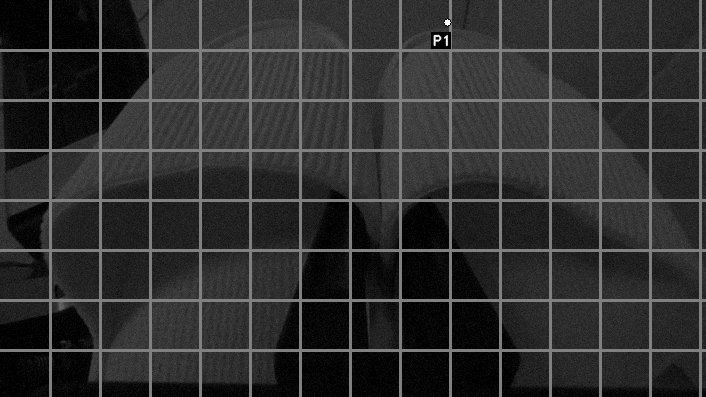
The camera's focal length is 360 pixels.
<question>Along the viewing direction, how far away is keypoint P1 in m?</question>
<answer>0.691</answer>
